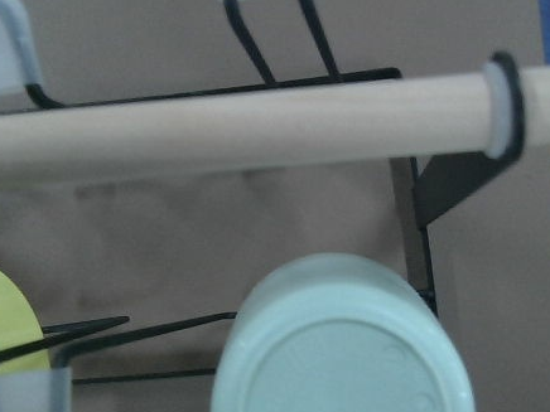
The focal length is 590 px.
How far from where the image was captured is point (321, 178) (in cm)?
28.5

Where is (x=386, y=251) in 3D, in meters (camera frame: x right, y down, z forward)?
(0.053, 0.022, 0.275)

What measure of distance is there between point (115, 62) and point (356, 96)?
0.227 meters

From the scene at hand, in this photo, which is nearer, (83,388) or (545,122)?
(545,122)

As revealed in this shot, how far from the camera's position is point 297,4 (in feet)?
0.977

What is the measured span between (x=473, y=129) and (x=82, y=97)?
0.803ft

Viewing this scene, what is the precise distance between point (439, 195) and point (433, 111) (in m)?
0.094

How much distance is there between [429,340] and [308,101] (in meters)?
0.056

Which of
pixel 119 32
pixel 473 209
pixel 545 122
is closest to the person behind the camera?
pixel 545 122

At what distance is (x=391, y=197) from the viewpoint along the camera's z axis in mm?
280

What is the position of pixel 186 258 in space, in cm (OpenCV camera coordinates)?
(-4.3, 2.6, 28.7)

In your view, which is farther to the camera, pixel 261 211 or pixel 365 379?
pixel 261 211

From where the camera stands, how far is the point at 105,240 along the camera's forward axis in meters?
0.293

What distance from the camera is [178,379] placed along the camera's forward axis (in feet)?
0.928

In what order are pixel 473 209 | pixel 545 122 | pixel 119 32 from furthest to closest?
pixel 119 32
pixel 473 209
pixel 545 122

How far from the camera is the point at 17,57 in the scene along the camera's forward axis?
13.7cm

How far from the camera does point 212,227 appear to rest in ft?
0.942

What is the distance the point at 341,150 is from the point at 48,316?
0.231 meters

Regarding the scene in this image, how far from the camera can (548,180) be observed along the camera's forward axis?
10.74 inches

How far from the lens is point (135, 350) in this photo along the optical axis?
11.20 inches

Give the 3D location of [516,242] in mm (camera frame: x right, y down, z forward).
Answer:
(114, 17, 271)

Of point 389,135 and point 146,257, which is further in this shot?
point 146,257

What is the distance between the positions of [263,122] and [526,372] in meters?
0.217
